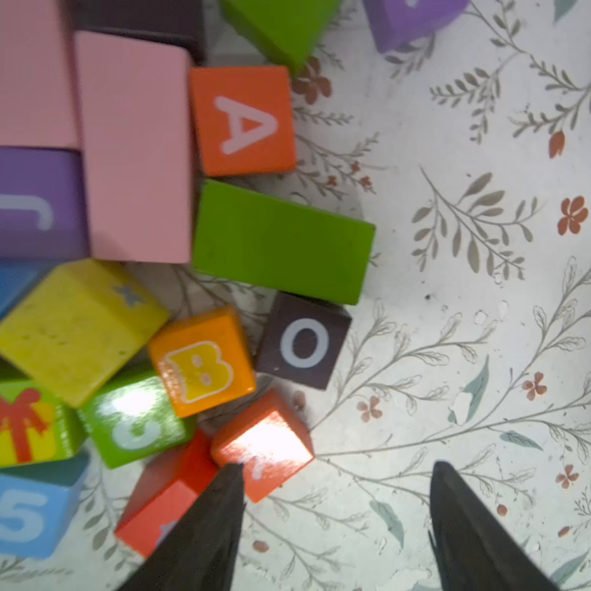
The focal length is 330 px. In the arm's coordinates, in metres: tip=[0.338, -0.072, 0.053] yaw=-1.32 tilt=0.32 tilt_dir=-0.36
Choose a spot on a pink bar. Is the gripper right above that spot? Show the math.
Pink bar: pixel (4, 42)
Where the gripper would land: (322, 385)
Offset right in the image ≈ -0.087 m
Offset up in the image ≈ 0.115 m
Image right, in the arm's axes = (cos(yaw), sin(yaw)) = (cos(-1.32), sin(-1.32)) = (0.248, -0.969)
Image up, in the arm's axes = (-sin(yaw), cos(yaw)) = (0.969, 0.248)
Move = offset right × image right + offset up × image up = -0.087 × (0.248, -0.969) + 0.115 × (0.969, 0.248) = (0.090, 0.113) m
New position = tip + move = (0.338, -0.072) + (0.090, 0.113) = (0.428, 0.041) m
Distance to move = √(0.090² + 0.113²) = 0.144 m
Lined up (within 0.02 m)? 0.144 ≥ 0.02, so no
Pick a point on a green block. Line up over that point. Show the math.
Green block: pixel (290, 247)
Where the gripper would land: (322, 385)
Offset right in the image ≈ -0.013 m
Offset up in the image ≈ 0.060 m
Image right, in the arm's axes = (cos(yaw), sin(yaw)) = (cos(-1.32), sin(-1.32)) = (0.248, -0.969)
Image up, in the arm's axes = (-sin(yaw), cos(yaw)) = (0.969, 0.248)
Move = offset right × image right + offset up × image up = -0.013 × (0.248, -0.969) + 0.060 × (0.969, 0.248) = (0.055, 0.027) m
New position = tip + move = (0.338, -0.072) + (0.055, 0.027) = (0.393, -0.045) m
Distance to move = √(0.055² + 0.027²) = 0.061 m
Lined up already (within 0.02 m)? 0.061 ≥ 0.02, so no
